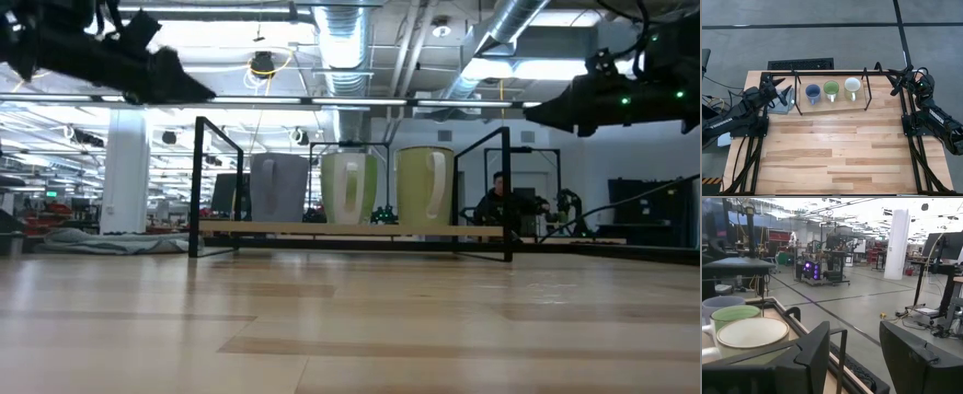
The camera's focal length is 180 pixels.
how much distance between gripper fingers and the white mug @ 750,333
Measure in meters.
approx. 0.200 m
